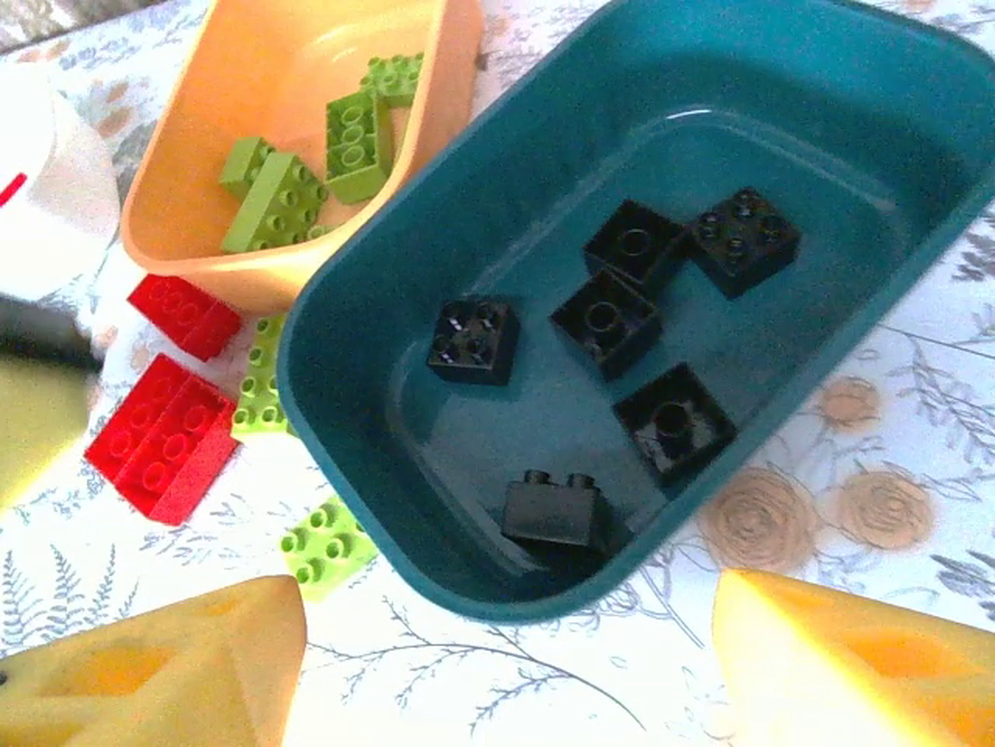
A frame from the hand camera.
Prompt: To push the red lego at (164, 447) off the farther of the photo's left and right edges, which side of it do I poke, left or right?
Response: left

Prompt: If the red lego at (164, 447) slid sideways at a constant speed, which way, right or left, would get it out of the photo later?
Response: right

